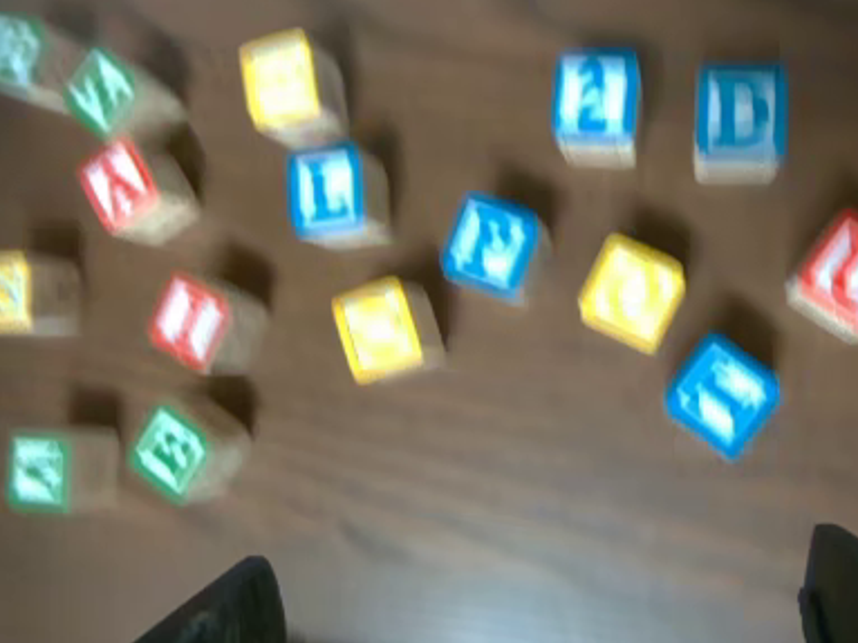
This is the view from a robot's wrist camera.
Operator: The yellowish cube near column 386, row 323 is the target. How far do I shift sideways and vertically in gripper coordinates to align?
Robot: It's 5.3 cm to the left and 3.9 cm down.
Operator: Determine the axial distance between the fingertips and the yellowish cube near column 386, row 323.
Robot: Still 18.4 cm.
